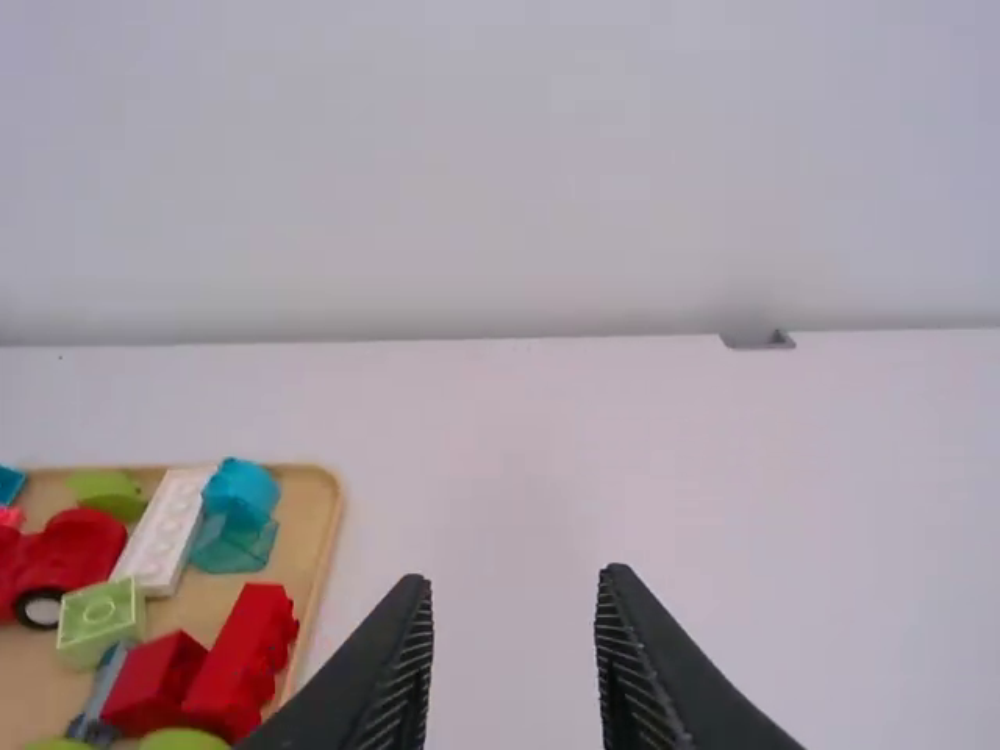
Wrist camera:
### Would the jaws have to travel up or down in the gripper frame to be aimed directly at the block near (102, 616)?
Down.

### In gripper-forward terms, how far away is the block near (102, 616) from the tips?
Around 14.2 cm.

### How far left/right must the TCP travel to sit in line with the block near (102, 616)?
19.9 cm to the left.

